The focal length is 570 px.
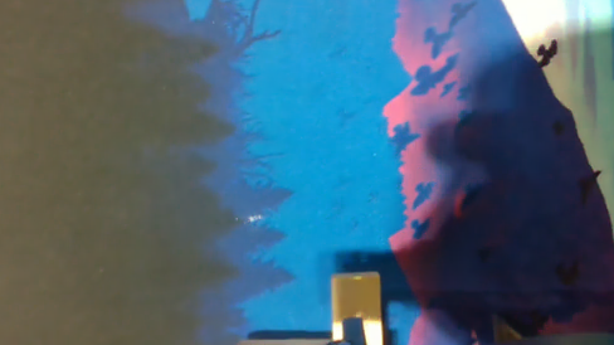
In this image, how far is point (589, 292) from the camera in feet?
1.052

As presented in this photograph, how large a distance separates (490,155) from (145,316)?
0.220m

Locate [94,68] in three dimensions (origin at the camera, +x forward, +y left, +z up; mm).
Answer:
(335, 121, 59)

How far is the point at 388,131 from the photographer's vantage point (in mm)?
329

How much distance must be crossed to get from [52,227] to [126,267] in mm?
48

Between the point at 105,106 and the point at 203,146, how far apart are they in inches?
2.36

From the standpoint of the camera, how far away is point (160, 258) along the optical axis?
0.331 metres

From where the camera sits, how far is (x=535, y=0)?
0.329 metres

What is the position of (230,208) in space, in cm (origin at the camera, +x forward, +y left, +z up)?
(33.1, 4.4, -2.1)

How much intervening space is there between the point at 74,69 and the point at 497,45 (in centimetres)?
24.3

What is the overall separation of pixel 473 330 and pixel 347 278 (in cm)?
9.1

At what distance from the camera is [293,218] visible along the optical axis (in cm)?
32.9

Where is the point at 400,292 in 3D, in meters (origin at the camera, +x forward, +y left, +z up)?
(0.325, -0.054, -0.070)

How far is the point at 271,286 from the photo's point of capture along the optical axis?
328 millimetres

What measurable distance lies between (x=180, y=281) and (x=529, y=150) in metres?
0.215

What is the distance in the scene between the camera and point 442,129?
0.327 metres

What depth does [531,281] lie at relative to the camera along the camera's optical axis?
322mm

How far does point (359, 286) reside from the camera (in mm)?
287
